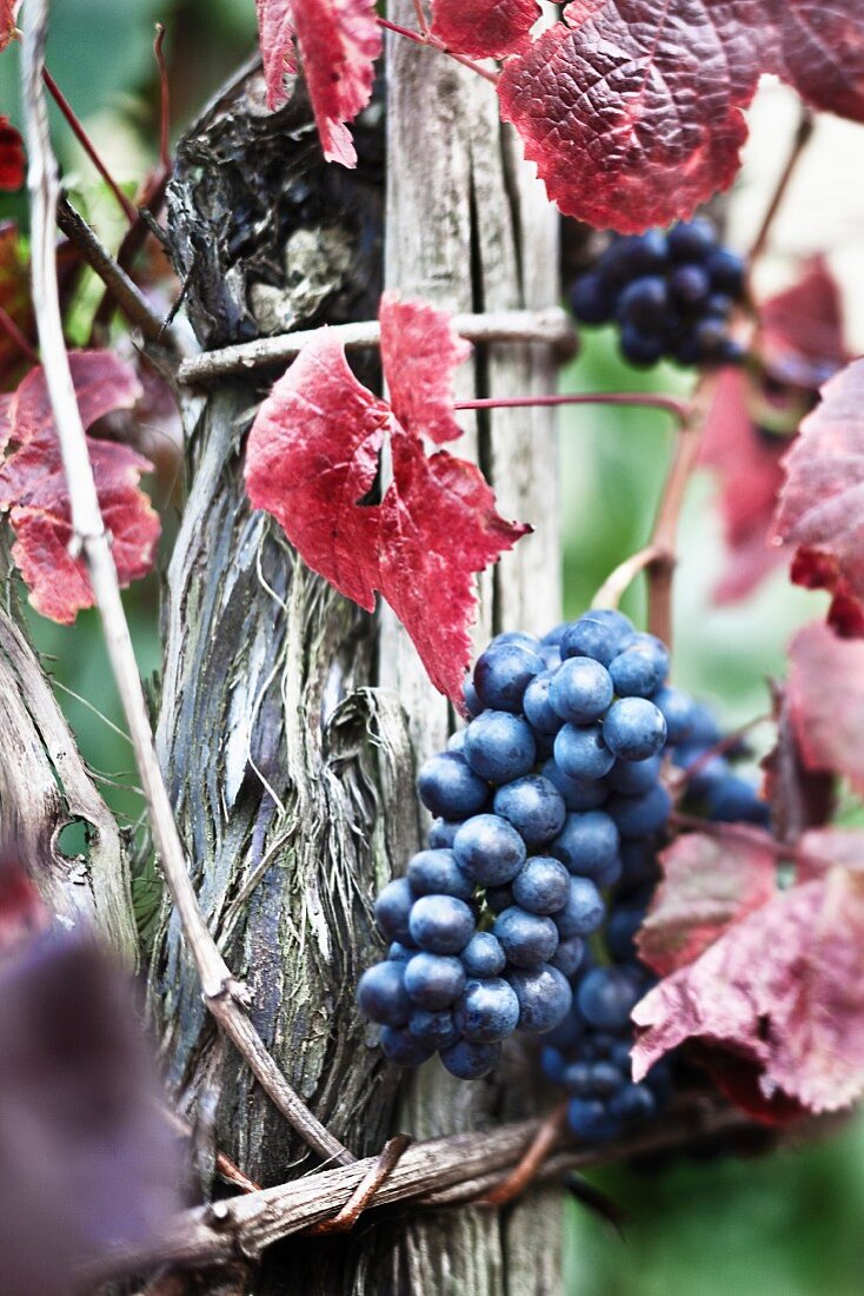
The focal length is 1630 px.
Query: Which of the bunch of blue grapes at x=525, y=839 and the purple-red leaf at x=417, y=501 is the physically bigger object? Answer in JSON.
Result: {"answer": "bunch of blue grapes"}
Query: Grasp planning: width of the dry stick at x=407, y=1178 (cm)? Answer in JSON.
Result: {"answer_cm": 1.4}
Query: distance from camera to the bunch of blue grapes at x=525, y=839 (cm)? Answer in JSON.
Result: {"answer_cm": 48.6}
